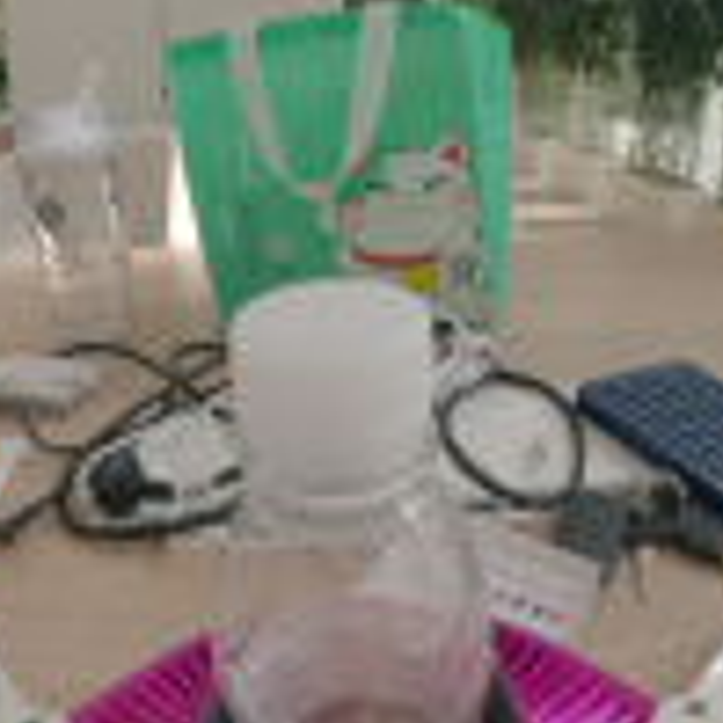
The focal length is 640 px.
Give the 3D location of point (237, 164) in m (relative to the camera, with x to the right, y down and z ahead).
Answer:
(-0.096, -0.152, 0.469)

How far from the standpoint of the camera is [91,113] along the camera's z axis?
456 millimetres

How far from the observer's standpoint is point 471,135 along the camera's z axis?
439 millimetres

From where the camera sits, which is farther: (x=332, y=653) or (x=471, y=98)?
(x=471, y=98)

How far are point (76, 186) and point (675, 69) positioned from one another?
10.058ft

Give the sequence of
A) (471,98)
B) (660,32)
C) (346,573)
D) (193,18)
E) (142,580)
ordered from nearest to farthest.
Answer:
(346,573) → (142,580) → (471,98) → (193,18) → (660,32)

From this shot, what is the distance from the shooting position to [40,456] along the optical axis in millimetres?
381

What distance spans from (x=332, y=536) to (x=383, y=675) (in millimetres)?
28

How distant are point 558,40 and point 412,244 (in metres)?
3.87

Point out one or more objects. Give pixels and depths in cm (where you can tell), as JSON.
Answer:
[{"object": "green bag", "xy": [332, 149], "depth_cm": 45.0}, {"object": "clear plastic water bottle", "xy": [354, 587]}]

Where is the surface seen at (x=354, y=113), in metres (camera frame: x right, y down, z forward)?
(-0.006, -0.179, 0.437)

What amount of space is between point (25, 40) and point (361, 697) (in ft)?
10.06

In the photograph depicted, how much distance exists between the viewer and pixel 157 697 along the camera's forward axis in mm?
106

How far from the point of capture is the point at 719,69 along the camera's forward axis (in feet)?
7.63

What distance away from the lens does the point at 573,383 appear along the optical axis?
44.4 cm

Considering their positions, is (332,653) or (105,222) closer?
(332,653)

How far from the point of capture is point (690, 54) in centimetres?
247.3

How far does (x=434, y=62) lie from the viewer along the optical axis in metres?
0.42
